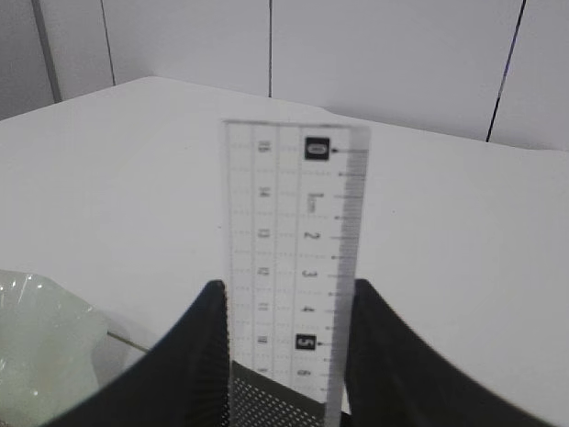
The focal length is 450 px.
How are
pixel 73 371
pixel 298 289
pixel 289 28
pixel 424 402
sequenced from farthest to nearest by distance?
pixel 289 28
pixel 73 371
pixel 298 289
pixel 424 402

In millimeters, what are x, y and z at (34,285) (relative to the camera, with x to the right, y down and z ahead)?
(-172, 49, 315)

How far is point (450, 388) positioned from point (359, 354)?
28mm

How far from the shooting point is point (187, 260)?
1.389 feet

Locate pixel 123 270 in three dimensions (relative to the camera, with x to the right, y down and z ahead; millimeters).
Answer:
(-144, 51, 408)

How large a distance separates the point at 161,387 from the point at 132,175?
1.731 ft

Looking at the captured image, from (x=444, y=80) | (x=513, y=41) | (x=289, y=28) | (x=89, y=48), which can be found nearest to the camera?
(x=513, y=41)

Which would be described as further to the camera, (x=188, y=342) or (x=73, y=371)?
(x=73, y=371)

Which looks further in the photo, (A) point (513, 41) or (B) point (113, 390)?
(A) point (513, 41)

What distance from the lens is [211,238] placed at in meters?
0.455

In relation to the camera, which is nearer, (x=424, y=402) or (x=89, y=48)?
(x=424, y=402)

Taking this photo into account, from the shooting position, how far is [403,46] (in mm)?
704

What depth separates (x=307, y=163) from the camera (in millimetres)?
89

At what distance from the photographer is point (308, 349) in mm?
112

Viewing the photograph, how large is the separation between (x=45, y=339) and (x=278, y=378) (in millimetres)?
241

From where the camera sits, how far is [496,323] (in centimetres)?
36.3

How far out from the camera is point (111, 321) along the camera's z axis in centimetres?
35.4

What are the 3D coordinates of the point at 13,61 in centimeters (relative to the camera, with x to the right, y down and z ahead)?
(-59.7, -33.4, 99.4)

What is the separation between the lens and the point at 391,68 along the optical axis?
0.729 meters

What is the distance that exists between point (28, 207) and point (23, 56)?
0.689 m

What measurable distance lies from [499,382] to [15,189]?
52.9cm

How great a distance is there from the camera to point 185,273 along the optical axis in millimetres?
406

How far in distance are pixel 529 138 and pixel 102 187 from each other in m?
0.618
